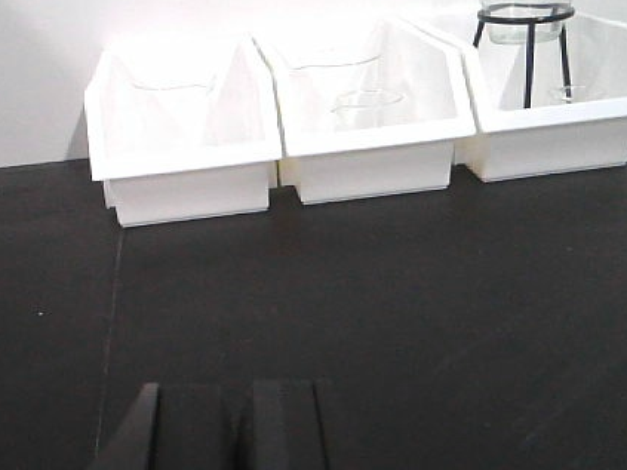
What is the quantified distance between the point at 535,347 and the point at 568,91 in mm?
387

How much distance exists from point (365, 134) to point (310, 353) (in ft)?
0.768

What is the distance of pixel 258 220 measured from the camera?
0.617 meters

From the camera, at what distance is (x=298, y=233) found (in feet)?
1.932

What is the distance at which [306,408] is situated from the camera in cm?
10.4

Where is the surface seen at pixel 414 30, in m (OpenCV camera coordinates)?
(0.095, -0.196, 0.720)

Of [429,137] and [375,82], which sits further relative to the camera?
[375,82]

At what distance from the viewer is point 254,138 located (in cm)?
64.2

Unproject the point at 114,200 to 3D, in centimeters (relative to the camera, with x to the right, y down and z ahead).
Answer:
(-16.8, -2.9, 60.3)

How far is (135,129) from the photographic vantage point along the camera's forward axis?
26.68 inches

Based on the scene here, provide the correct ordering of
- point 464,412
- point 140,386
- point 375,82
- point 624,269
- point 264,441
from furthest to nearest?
point 375,82 > point 624,269 > point 140,386 > point 464,412 > point 264,441

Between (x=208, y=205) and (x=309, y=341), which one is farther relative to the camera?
(x=208, y=205)

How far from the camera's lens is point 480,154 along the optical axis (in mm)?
659

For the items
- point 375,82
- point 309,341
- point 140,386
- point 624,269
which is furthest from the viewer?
point 375,82

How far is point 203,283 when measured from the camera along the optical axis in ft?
1.702

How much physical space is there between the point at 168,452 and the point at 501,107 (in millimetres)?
642

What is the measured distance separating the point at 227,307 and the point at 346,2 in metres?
0.413

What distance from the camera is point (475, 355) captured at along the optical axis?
1.413ft

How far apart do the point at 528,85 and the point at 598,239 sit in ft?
0.568

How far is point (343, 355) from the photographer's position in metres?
0.434

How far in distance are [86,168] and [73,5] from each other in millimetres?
164

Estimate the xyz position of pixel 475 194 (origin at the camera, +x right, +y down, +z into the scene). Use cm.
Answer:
(13.6, -3.4, 64.1)

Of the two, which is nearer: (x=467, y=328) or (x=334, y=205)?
(x=467, y=328)
